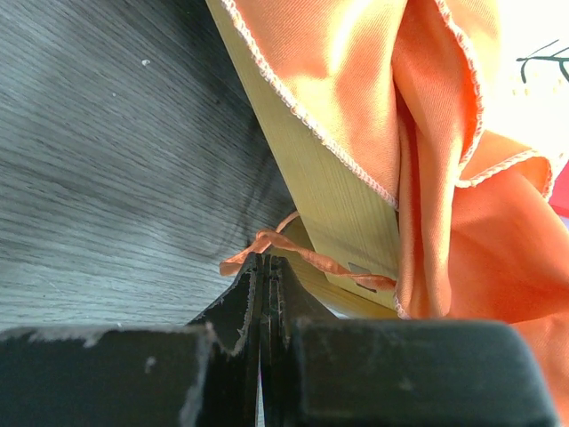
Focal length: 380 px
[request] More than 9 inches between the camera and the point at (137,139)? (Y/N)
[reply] N
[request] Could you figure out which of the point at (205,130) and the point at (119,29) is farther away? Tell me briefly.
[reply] the point at (205,130)
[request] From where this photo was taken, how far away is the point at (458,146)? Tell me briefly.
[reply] Estimated at 4.1 inches.
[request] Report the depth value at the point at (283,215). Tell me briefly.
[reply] 10.0 inches, roughly.
